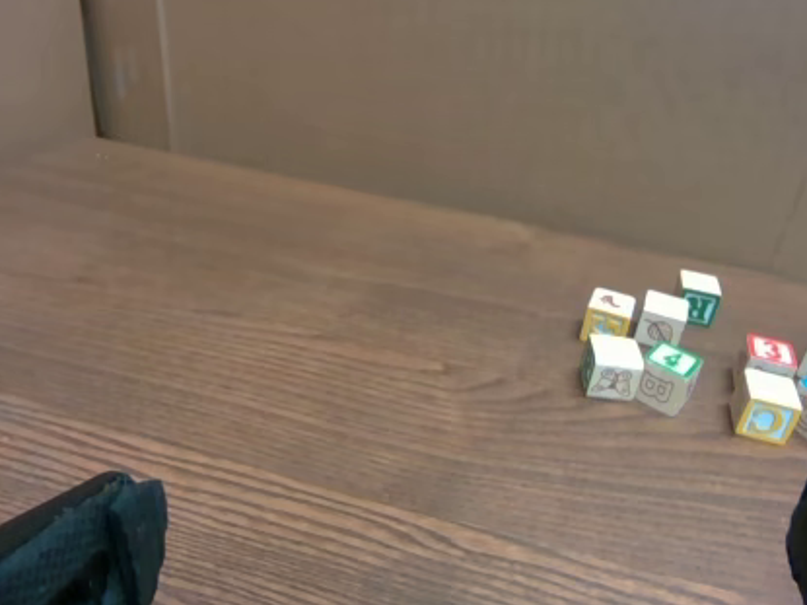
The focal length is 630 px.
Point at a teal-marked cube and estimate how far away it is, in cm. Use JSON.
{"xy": [699, 284], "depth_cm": 48.8}
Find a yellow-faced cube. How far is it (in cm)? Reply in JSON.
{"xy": [765, 405], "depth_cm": 37.2}
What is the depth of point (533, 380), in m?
0.409
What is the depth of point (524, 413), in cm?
37.9
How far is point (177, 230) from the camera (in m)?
0.529
